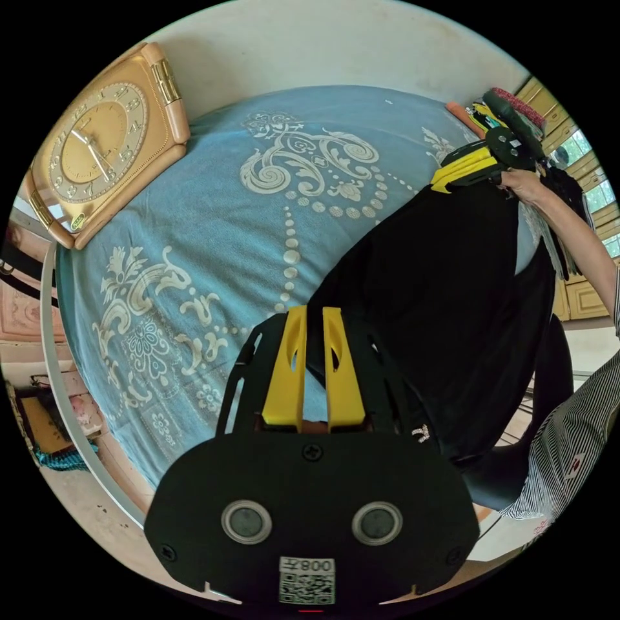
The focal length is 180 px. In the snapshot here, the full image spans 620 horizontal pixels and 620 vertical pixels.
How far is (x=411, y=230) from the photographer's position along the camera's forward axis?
0.692 ft

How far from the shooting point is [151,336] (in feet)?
0.620

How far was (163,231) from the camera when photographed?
0.198 m

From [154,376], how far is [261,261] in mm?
217

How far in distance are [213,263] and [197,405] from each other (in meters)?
0.182

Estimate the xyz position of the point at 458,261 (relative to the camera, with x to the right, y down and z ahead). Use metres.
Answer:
(0.231, -0.084, 0.223)

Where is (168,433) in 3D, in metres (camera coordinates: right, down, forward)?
(-0.207, 0.170, 0.178)

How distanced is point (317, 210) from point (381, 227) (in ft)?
0.282

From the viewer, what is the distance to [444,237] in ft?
0.732

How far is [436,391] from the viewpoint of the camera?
201 mm

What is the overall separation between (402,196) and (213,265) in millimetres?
294

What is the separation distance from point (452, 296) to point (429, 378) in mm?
120

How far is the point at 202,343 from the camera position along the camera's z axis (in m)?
0.195

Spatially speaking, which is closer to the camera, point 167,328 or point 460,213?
point 167,328

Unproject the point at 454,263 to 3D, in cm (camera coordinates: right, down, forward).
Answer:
(21.9, -7.8, 22.1)

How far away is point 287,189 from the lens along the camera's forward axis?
217mm

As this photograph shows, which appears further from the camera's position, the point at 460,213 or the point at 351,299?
the point at 460,213

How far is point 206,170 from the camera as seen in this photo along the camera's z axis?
0.685ft

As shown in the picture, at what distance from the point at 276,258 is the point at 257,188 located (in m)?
0.115

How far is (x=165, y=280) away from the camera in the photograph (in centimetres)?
19.5
